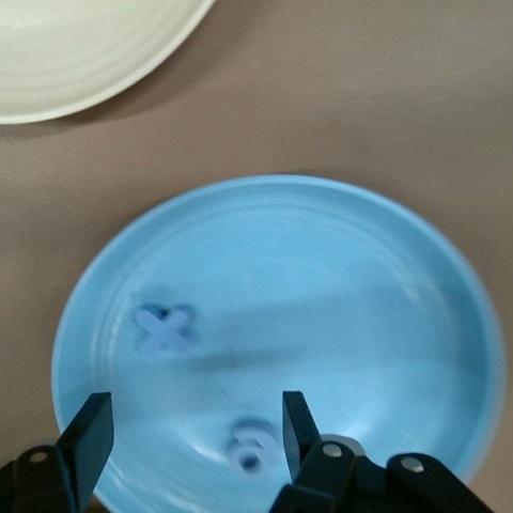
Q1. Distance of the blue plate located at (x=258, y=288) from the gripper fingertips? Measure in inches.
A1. 2.4 in.

